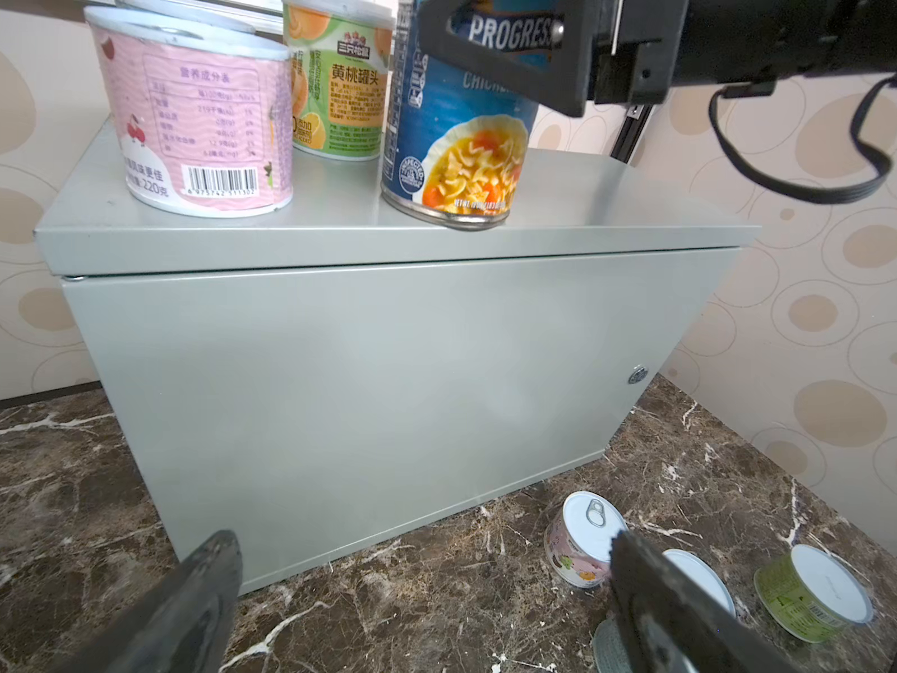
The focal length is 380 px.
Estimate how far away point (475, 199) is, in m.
0.21
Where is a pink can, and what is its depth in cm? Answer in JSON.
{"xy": [197, 80], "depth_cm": 14.1}
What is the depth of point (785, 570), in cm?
43.4
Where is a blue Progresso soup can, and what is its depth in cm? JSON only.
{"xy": [458, 124], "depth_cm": 18.5}
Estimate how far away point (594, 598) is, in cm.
41.8
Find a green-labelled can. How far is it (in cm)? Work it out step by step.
Position in the image: (810, 592)
Edges: (776, 620), (849, 572)
Size in pixels = √((849 - 776)² + (620 - 572)²) = 87 px
Physical size ≈ 9.6 cm
Distance from the camera = focal length × physical size / size in pixels = 380 × 9.6 / 87 = 41.9 cm
